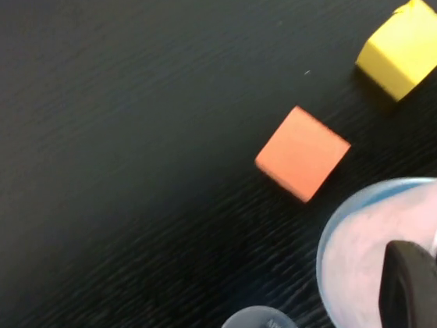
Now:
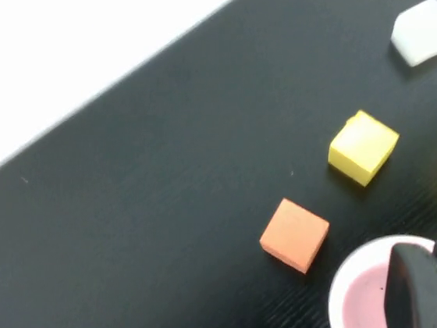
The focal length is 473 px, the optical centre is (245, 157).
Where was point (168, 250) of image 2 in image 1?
[137, 151]
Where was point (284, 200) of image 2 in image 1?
[295, 109]
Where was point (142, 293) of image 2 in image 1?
[101, 199]
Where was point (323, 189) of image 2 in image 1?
[344, 98]
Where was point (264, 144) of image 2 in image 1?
[275, 28]
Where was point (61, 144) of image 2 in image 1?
out of view
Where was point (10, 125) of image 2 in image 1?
out of view
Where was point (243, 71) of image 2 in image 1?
out of view
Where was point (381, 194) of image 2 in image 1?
[418, 114]
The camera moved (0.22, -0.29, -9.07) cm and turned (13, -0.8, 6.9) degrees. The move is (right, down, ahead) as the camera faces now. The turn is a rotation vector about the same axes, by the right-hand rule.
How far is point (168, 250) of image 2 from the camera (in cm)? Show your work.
Match in image 1: (137, 151)
Lens distortion: small
With the camera's turn undone = (137, 151) rotated by (-13, 0.8, -6.9) degrees = (148, 273)
Parallax in y = 273 - 250 = 23 px
Pixels from centre = 273 - 157 = 116 px
Depth = (focal length * move down - pixels from centre * move ahead) / parallax = (473 * (-0.29) - 116 * (-9.07)) / 23 = (-137.17 - (-1052.12)) / 23 = 914.95 / 23 = 39.8 cm
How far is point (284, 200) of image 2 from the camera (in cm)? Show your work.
Match in image 1: (295, 109)
Lens distortion: small
With the camera's turn undone = (295, 109) rotated by (-13, 0.8, -6.9) degrees = (302, 210)
Parallax in x = 302 - 284 = 18 px
Pixels from centre = 302 - 245 = 57 px
Depth = (focal length * move right - pixels from centre * move ahead) / parallax = (473 * 0.22 - 57 * (-9.07)) / 18 = (104.06 - (-516.99)) / 18 = 621.05 / 18 = 34.5 cm
